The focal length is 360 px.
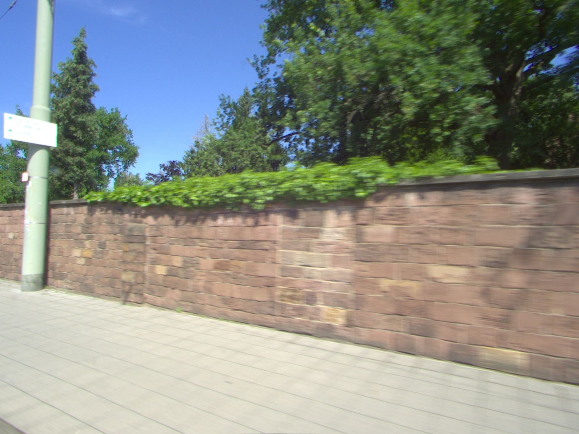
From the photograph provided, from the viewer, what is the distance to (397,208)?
13.8 ft

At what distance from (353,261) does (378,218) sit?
60cm

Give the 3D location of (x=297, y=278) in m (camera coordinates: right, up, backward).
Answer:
(0.11, -0.80, -4.78)

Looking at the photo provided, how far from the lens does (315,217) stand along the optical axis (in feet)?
15.5

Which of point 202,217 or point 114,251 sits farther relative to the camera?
point 114,251

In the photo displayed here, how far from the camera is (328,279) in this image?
14.9 feet

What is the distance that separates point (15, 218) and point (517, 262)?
954cm

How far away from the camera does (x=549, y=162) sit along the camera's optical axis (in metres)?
18.5

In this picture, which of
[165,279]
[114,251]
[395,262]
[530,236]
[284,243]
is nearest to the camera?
[530,236]

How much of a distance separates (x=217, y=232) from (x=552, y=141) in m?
20.1

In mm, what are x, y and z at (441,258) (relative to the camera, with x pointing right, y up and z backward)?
(1658, -437, -3946)

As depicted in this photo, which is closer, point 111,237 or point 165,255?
point 165,255

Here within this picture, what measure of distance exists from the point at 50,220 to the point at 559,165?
22529mm

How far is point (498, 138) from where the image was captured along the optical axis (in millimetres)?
12842

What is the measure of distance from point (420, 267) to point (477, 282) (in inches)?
22.3

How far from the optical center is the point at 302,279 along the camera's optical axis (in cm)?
475

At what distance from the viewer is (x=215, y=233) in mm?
5565

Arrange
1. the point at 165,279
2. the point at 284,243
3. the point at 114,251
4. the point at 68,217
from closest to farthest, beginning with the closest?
1. the point at 284,243
2. the point at 165,279
3. the point at 114,251
4. the point at 68,217

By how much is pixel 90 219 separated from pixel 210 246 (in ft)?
11.2

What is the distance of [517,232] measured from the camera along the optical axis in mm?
3622

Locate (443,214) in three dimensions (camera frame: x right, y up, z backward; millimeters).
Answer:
(1695, 23, -3981)

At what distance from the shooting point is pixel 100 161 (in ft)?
131

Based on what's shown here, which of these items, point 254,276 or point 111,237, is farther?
point 111,237
